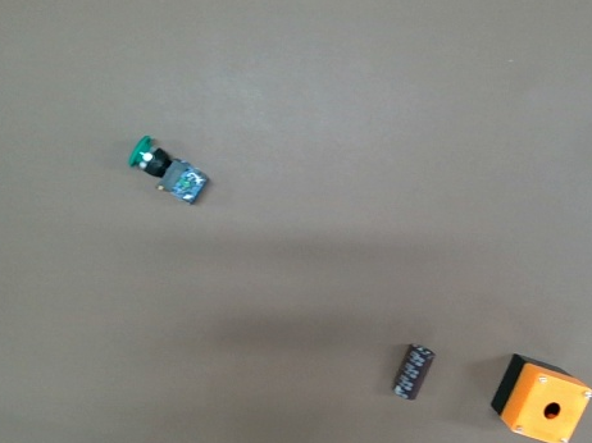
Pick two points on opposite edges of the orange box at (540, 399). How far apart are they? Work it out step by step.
Physical span ~ 8.3 cm
Edge pixels: (526, 435), (553, 371)
Span in pixels = sqrt((553 - 526)**2 + (435 - 371)**2) = 69 px
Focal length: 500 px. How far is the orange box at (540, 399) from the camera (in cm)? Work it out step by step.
Distance = focal length * physical span / span in pixels = 500 * 8.3 / 69 = 60.1 cm
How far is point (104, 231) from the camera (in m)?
0.550
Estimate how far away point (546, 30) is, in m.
0.529
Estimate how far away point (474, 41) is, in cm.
52.7
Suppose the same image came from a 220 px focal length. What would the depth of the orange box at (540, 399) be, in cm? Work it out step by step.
Distance = focal length * physical span / span in pixels = 220 * 8.3 / 69 = 26.5 cm
